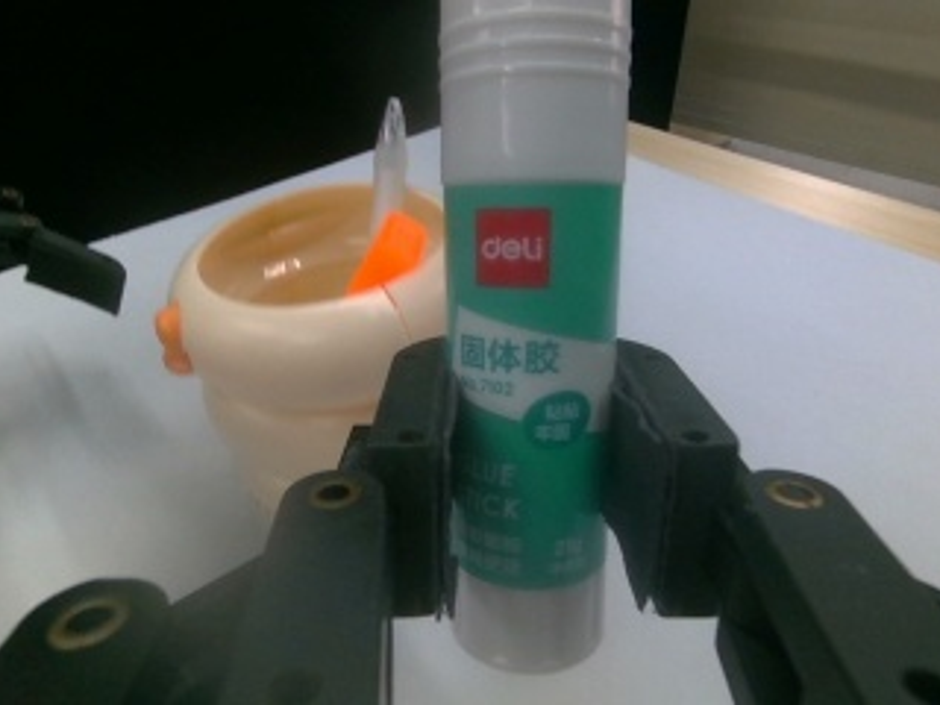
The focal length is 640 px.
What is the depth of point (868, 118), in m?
1.349
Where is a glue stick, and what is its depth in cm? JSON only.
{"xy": [536, 51], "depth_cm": 7.8}
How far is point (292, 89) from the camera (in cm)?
83.8
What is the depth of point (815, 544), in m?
0.061
